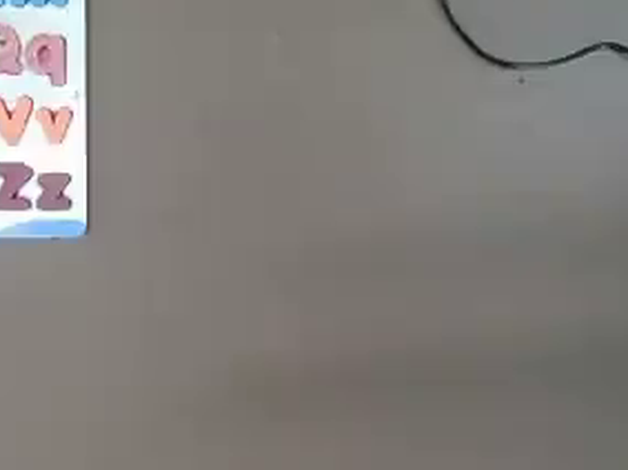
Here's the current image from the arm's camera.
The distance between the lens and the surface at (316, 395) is 62.6 centimeters.
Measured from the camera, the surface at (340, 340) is 62.8 centimeters away.
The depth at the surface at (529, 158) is 64.8 centimeters.
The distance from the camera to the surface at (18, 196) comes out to 57.6 centimeters.
